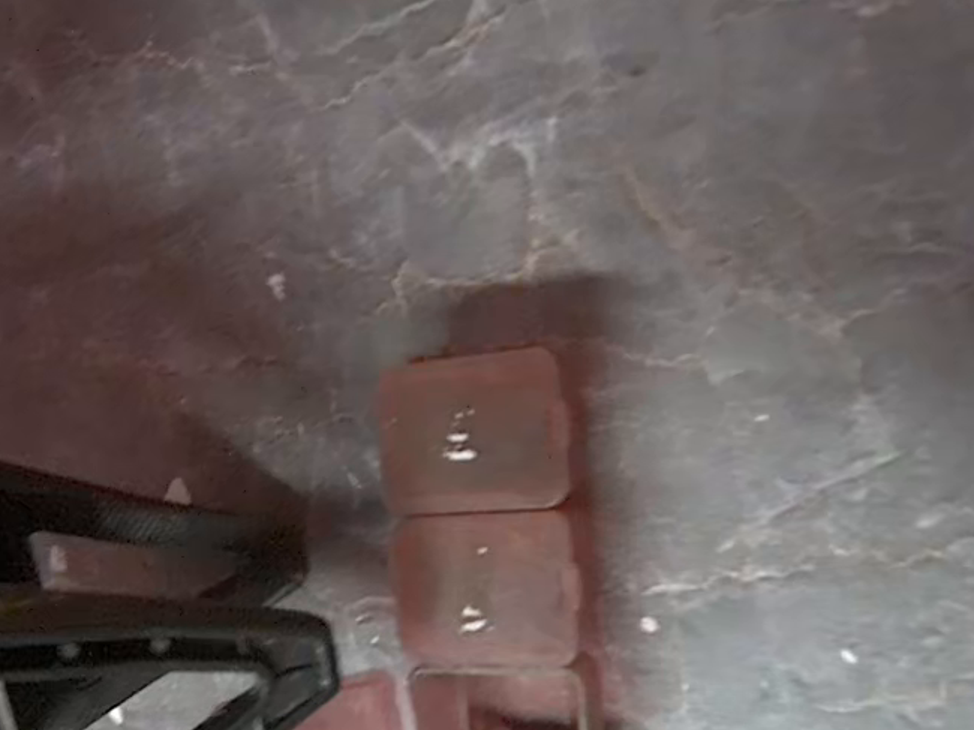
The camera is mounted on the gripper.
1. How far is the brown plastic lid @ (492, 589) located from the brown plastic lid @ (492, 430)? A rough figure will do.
3 cm
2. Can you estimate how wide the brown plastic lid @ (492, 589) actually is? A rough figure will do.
3 cm
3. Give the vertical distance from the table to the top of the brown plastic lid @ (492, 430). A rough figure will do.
2 cm
